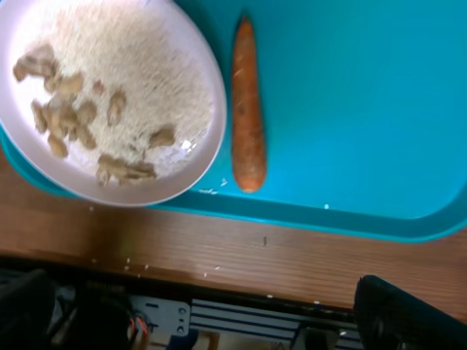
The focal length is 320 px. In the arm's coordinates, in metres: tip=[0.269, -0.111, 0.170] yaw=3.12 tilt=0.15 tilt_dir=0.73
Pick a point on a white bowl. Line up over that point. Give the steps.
White bowl: pixel (2, 49)
Going straight down, the gripper lands at: (229, 108)
Error right in the picture ~ -0.168 m
Error up in the picture ~ 0.035 m
Picture right, in the arm's axes = (cos(yaw), sin(yaw)) = (cos(3.12), sin(3.12)) = (-1.000, 0.022)
Picture up, in the arm's axes = (-sin(yaw), cos(yaw)) = (-0.022, -1.000)
Move = error right * picture right + error up * picture up = -0.168 * (-1.000, 0.022) + 0.035 * (-0.022, -1.000) = (0.167, -0.039) m
New position = tip + move = (0.269, -0.111) + (0.167, -0.039) = (0.436, -0.150) m
Length of the move = sqrt(0.167**2 + (-0.039)**2) = 0.171 m
Lined up before the move (within 0.02 m)? 0.171 >= 0.02, so no
